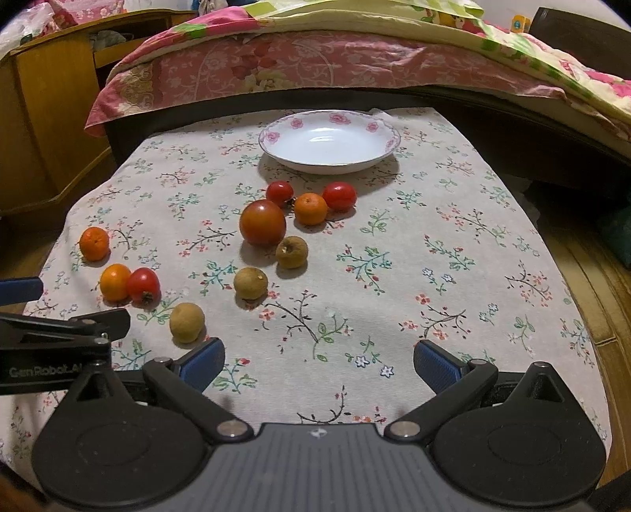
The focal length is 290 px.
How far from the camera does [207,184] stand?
336 millimetres

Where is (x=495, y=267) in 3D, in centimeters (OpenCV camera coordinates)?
(16.4, -0.5, 23.8)

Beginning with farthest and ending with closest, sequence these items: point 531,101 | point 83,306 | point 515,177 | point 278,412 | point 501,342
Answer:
point 515,177, point 531,101, point 83,306, point 501,342, point 278,412

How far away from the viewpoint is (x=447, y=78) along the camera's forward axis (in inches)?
16.34

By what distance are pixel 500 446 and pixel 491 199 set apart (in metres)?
0.34

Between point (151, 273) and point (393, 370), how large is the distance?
202 mm

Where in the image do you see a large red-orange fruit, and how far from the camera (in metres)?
[262, 223], 0.234 metres

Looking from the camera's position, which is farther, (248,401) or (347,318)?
(347,318)

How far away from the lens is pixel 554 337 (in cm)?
18.7

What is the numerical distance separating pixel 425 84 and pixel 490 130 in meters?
0.18

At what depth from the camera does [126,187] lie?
0.34 meters

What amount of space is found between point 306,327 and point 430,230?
157mm

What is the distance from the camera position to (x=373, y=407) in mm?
169

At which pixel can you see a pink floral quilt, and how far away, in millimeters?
(316, 59), 406 millimeters

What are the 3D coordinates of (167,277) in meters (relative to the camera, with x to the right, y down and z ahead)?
(-0.135, 0.004, 0.238)

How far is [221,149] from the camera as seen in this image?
393 mm

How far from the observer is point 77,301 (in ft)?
0.70

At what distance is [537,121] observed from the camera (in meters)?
0.45

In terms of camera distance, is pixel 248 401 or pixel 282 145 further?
pixel 282 145
